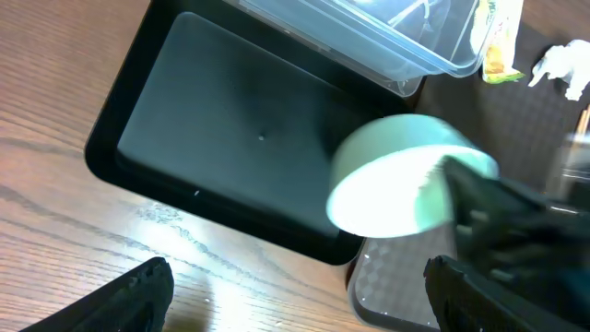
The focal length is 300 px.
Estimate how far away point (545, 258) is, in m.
0.17
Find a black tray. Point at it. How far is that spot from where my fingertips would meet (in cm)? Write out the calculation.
Where the fingertips would meet: at (294, 272), depth ≈ 9.5 cm
Black tray: at (228, 118), depth ≈ 31.0 cm
Ahead = object depth - fingertip depth = 31.0 - 9.5 = 21.5 cm
Right of the fingertips ≈ -7.1 cm
Down from the fingertips ≈ -8.4 cm
Distance = √(ahead² + right² + down²) = √(21.5² + (-7.1)² + (-8.4)²) = 24.1 cm
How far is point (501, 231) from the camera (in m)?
0.18
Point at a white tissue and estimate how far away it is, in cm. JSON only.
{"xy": [564, 64], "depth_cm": 37.8}
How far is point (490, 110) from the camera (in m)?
0.38
